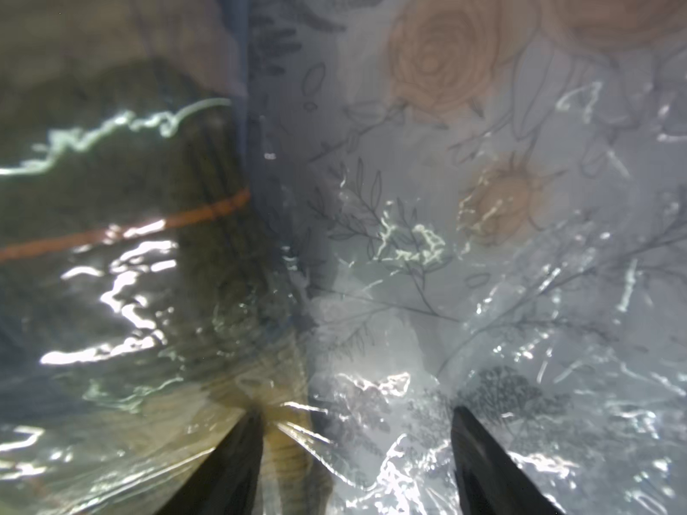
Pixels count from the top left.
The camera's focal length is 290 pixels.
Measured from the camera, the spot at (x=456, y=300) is 89 mm away.
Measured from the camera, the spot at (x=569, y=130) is 69 mm away.
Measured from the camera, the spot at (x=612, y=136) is 67 mm away.
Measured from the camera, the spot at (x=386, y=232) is 88 mm away.
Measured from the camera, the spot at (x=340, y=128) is 82 mm away.
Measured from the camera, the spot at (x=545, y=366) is 88 mm away.
